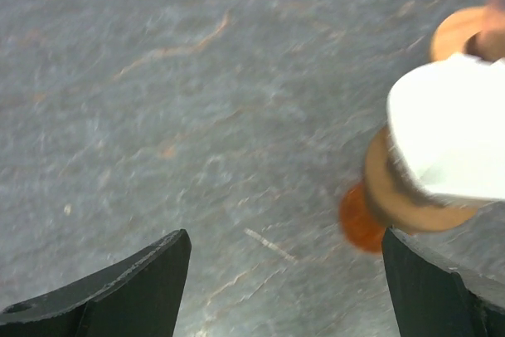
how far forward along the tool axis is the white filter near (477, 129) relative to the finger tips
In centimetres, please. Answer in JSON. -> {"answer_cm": 8.6}
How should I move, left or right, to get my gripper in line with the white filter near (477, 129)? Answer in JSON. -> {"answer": "right"}
